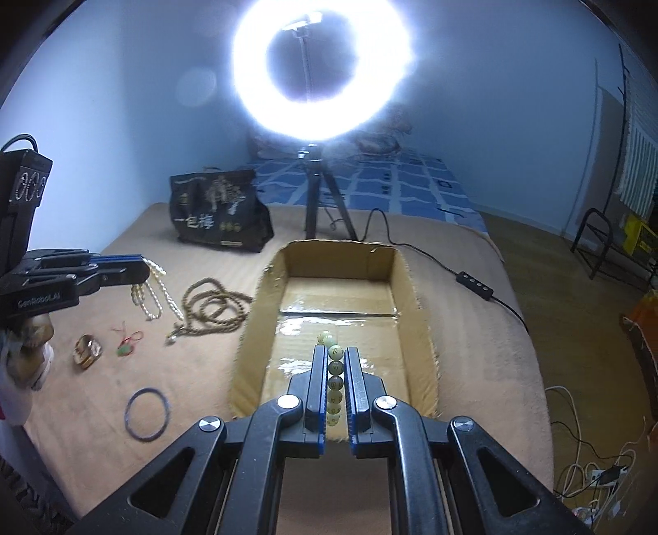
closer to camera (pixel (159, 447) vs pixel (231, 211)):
Pixel (159, 447)
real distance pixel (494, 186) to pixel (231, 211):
1.690 m
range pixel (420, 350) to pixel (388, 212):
0.461 m
